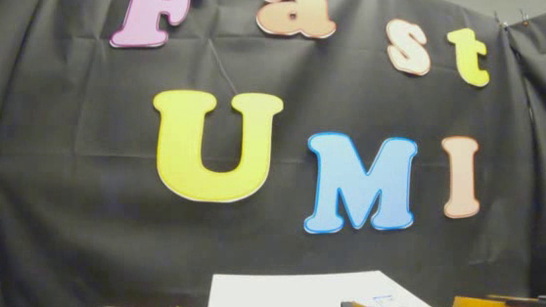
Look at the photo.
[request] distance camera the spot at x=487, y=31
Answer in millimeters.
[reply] 1082 mm.
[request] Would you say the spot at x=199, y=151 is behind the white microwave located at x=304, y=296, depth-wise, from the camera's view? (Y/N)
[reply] Y.
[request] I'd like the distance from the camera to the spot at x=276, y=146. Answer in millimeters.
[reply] 856 mm.
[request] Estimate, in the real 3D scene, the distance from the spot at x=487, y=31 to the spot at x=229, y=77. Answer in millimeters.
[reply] 1198 mm.
